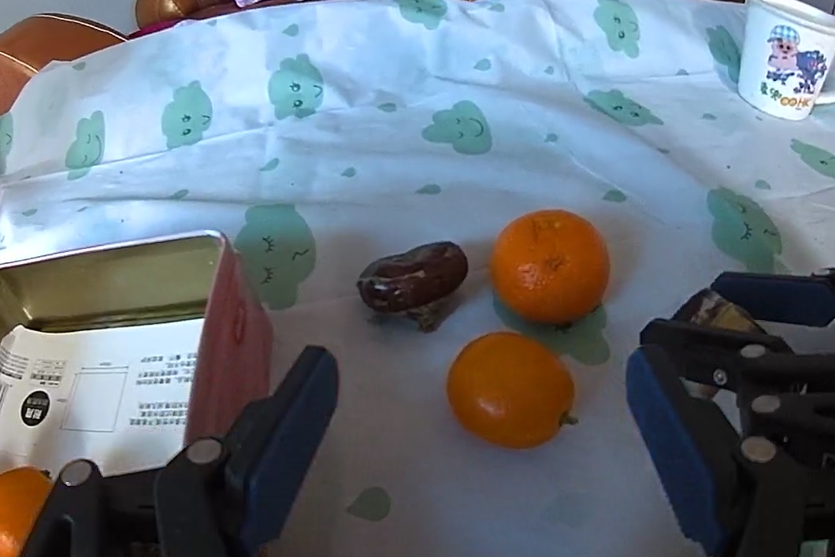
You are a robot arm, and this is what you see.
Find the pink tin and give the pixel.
(x=231, y=321)
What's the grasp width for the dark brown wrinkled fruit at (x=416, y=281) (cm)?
2.8 cm
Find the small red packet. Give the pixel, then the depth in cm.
can't see any small red packet
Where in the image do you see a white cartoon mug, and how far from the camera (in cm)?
(x=794, y=68), 32.2 cm
